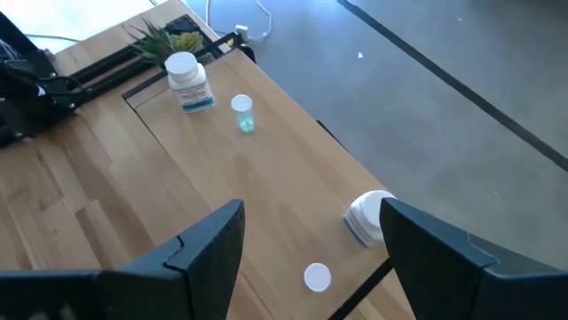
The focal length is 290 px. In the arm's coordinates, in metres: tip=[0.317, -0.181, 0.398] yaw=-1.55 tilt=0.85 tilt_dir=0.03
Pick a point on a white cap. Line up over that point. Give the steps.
White cap: at (316, 274)
Spot straight below the gripper: (303, 273)
Offset right in the image ≈ 0.013 m
Offset up in the image ≈ -0.001 m
Image right, in the arm's axes = (cos(yaw), sin(yaw)) = (cos(-1.55), sin(-1.55)) = (0.021, -1.000)
Image up, in the arm's axes = (-sin(yaw), cos(yaw)) = (1.000, 0.021)
Move = offset right × image right + offset up × image up = 0.013 × (0.021, -1.000) + (-0.001) × (1.000, 0.021) = (-0.001, -0.013) m
New position = tip + move = (0.317, -0.181) + (-0.001, -0.013) = (0.316, -0.194) m
Distance to move = √((-0.001)² + (-0.013)²) = 0.013 m
Lined up to begin with (within 0.02 m)? 0.013 < 0.02, so yes
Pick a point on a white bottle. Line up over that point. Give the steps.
White bottle: at (188, 83)
Spot straight below the gripper: (303, 273)
Offset right in the image ≈ -0.147 m
Offset up in the image ≈ 0.232 m
Image right, in the arm's axes = (cos(yaw), sin(yaw)) = (cos(-1.55), sin(-1.55)) = (0.021, -1.000)
Image up, in the arm's axes = (-sin(yaw), cos(yaw)) = (1.000, 0.021)
Move = offset right × image right + offset up × image up = -0.147 × (0.021, -1.000) + 0.232 × (1.000, 0.021) = (0.229, 0.152) m
New position = tip + move = (0.317, -0.181) + (0.229, 0.152) = (0.546, -0.029) m
Distance to move = √(0.229² + 0.152²) = 0.275 m
Lined up to begin with (within 0.02 m)? 0.275 ≥ 0.02, so no
